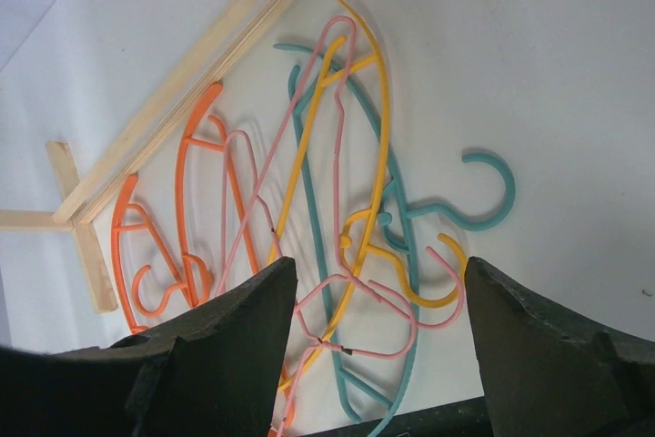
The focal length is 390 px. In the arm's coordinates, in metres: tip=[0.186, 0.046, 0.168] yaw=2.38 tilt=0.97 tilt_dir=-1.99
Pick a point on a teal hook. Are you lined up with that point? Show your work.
Teal hook: at (509, 187)
Spot straight below the gripper: (477, 240)
Error right in the picture ≈ 0.024 m
Error up in the picture ≈ 0.040 m
Picture right, in the arm's axes = (cos(yaw), sin(yaw)) = (cos(2.38), sin(2.38)) = (-0.724, 0.690)
Picture up, in the arm's axes = (-sin(yaw), cos(yaw)) = (-0.690, -0.724)
Move = error right × picture right + error up × picture up = 0.024 × (-0.724, 0.690) + 0.040 × (-0.690, -0.724) = (-0.045, -0.012) m
Target = tip + move = (0.186, 0.046) + (-0.045, -0.012) = (0.141, 0.034) m
Length of the move = √((-0.045)² + (-0.012)²) = 0.047 m
Lined up (within 0.02 m)? 0.047 ≥ 0.02, so no
